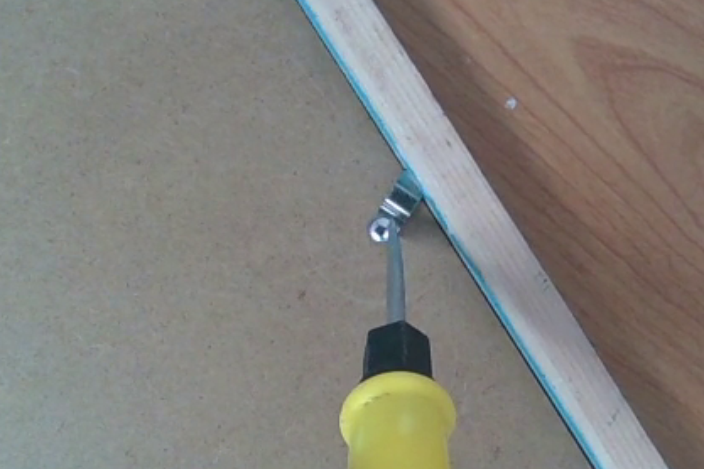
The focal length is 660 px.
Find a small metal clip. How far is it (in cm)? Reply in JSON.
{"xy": [406, 194], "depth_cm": 17.6}
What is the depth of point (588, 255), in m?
0.181
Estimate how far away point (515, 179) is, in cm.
18.0
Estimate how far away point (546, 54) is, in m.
0.179
